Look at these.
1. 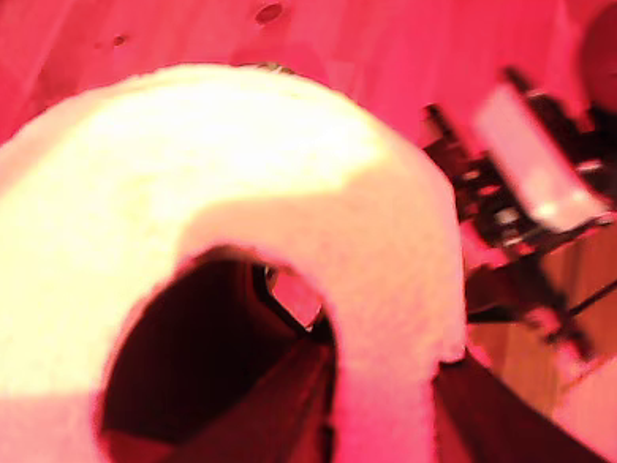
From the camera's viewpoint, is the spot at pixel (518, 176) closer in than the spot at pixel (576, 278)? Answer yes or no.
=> yes
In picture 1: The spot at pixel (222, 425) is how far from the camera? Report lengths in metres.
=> 0.095 meters
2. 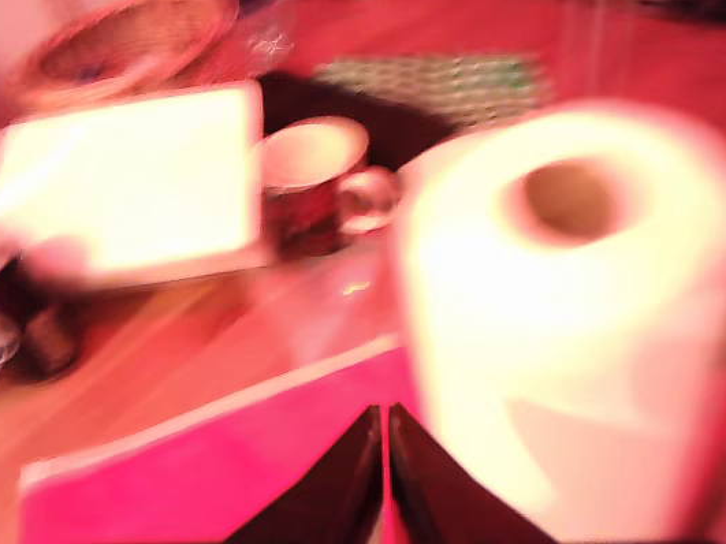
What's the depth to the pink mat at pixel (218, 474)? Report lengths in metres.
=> 0.366 meters
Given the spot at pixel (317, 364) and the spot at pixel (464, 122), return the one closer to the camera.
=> the spot at pixel (317, 364)
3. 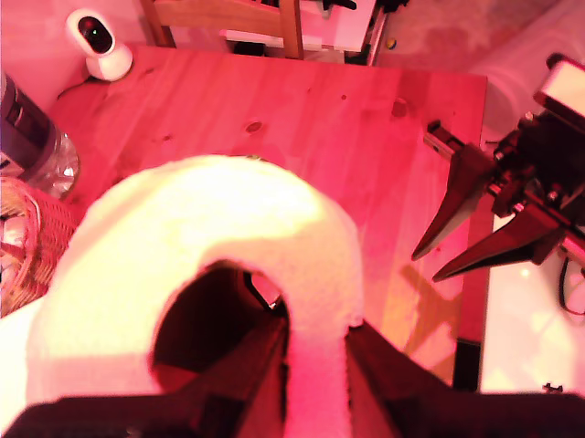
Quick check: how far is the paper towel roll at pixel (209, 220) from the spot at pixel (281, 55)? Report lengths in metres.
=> 0.685 meters
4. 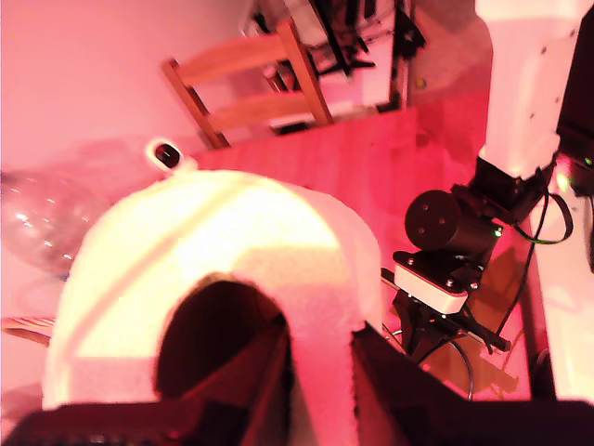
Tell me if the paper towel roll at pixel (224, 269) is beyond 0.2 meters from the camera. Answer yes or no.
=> no
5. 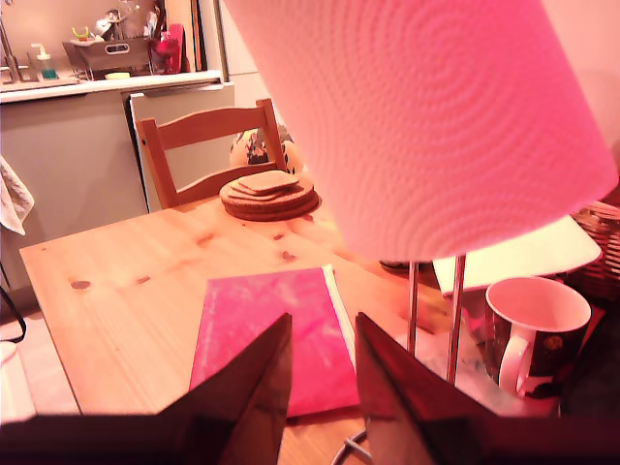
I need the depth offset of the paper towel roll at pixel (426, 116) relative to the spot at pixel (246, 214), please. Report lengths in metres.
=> -0.632 meters
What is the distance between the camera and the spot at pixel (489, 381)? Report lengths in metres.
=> 0.400 meters
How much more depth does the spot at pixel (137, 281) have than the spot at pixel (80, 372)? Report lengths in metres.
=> 0.157 meters
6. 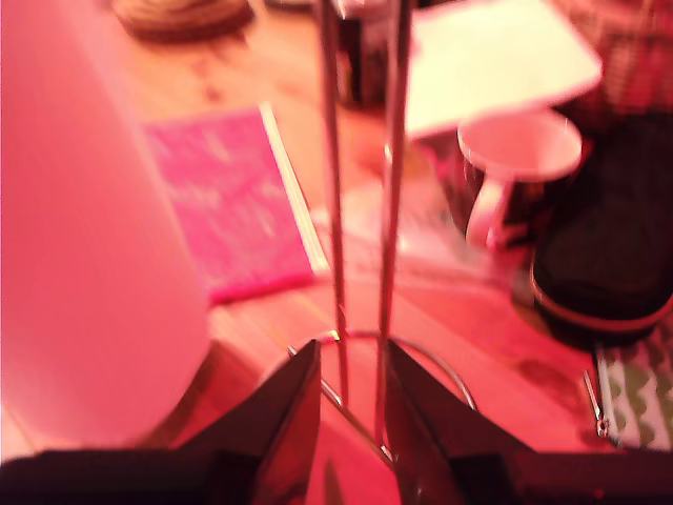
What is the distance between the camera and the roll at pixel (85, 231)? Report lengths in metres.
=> 0.185 meters
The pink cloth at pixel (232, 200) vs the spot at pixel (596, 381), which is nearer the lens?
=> the spot at pixel (596, 381)
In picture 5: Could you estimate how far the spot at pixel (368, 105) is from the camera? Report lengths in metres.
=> 0.142 meters
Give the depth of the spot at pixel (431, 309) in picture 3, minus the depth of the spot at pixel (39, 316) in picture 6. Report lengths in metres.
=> 0.298 meters
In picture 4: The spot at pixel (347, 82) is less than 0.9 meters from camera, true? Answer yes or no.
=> no
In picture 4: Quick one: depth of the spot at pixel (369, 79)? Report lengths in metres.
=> 1.387 meters
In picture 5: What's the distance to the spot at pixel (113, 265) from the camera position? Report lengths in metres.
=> 0.644 meters
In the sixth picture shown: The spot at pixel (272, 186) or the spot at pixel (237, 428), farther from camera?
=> the spot at pixel (272, 186)
